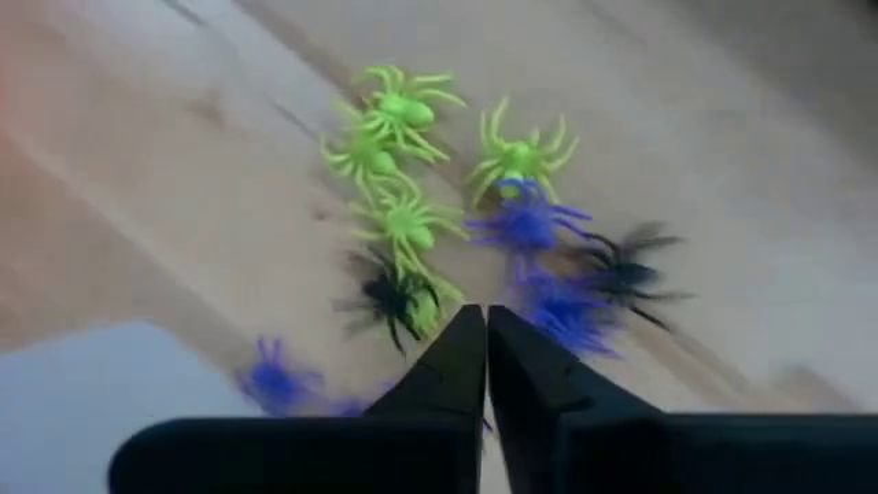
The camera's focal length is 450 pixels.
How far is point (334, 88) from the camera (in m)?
0.128
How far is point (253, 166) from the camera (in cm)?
13.8
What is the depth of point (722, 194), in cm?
11.6
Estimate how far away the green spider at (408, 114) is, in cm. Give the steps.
Physical span: about 1.9 cm
Opposite edges: (403, 147), (414, 77)
Apparent span = sqrt((414 - 403)^2 + (147 - 77)^2) = 71 px
Depth = focal length * physical span / apparent span = 450 * 1.9 / 71 = 12.0 cm
